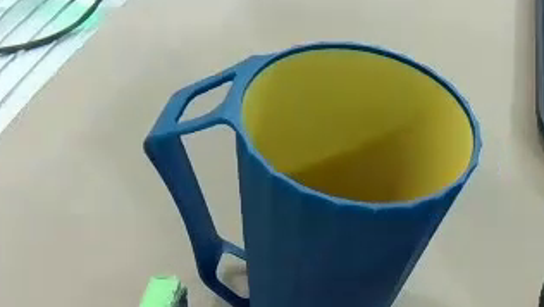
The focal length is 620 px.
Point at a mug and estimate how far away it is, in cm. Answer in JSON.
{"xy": [357, 145], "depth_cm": 24.4}
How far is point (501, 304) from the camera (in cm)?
29.1
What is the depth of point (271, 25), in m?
0.428
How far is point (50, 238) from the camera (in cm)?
26.9
